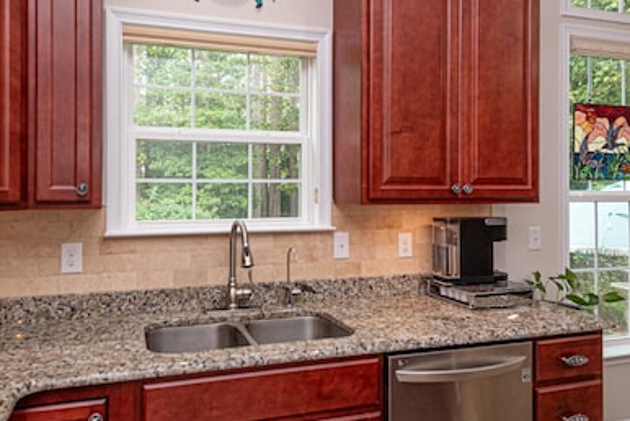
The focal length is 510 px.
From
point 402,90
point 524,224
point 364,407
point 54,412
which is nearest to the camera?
point 54,412

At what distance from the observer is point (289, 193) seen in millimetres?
2497

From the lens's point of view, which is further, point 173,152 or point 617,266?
point 617,266

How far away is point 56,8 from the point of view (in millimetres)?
1663

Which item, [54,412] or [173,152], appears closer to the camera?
[54,412]

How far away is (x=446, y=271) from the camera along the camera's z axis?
253 cm

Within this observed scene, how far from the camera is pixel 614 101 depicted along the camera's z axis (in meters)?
3.16

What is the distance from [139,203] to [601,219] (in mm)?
2617

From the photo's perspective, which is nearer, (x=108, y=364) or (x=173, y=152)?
(x=108, y=364)

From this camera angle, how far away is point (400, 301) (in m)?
2.45

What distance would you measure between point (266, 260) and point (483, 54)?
1.34 meters

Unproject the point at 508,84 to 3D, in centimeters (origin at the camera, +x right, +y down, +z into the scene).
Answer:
(86, -57, 237)

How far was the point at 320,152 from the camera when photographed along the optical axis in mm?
2446

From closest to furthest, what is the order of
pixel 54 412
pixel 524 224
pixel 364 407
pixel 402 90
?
pixel 54 412, pixel 364 407, pixel 402 90, pixel 524 224

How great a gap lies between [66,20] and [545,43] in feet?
7.97

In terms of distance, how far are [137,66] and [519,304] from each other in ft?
6.59

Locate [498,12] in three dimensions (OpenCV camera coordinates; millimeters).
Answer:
(815, -893, 2344)

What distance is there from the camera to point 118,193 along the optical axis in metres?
2.11

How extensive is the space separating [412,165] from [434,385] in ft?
2.89

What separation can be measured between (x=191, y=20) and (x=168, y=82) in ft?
0.96

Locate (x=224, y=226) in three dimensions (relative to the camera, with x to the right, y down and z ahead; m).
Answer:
(-0.42, 0.07, 2.30)

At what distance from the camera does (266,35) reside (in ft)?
7.61

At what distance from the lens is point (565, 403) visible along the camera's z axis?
7.12ft
